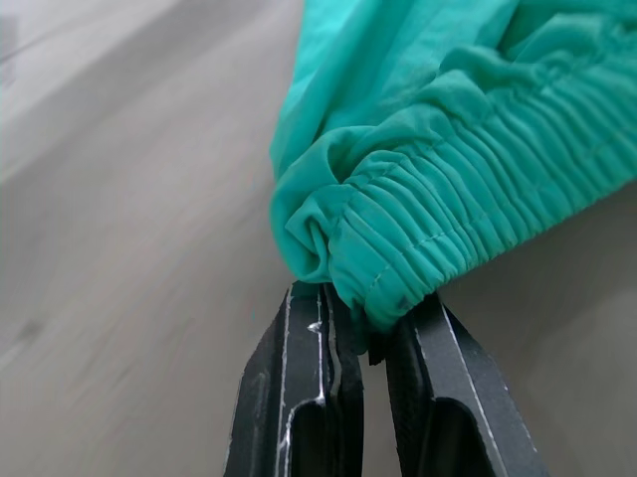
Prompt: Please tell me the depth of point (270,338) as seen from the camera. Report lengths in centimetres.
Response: 6.6 cm

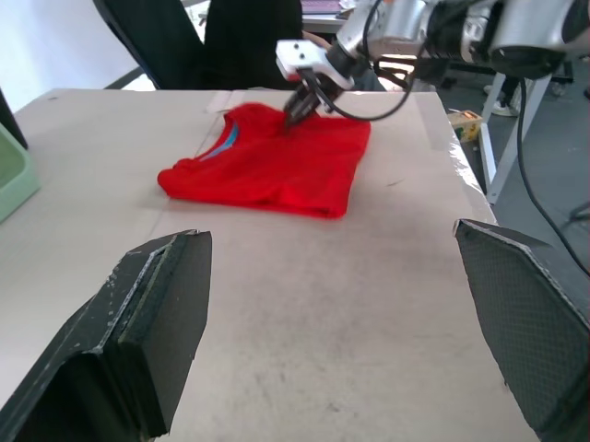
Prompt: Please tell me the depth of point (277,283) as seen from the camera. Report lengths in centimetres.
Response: 34.5 cm

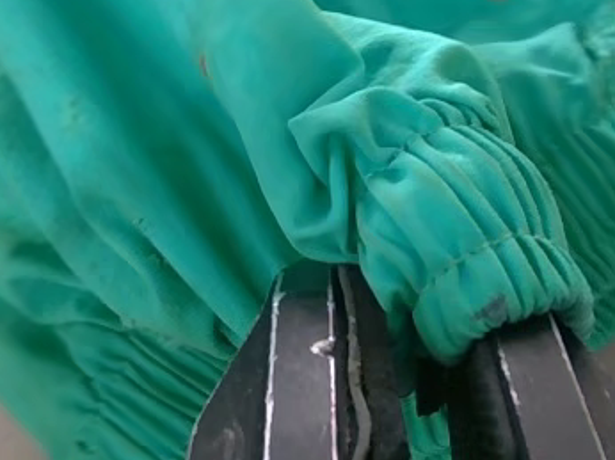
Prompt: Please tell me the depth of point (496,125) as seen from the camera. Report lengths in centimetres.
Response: 8.6 cm

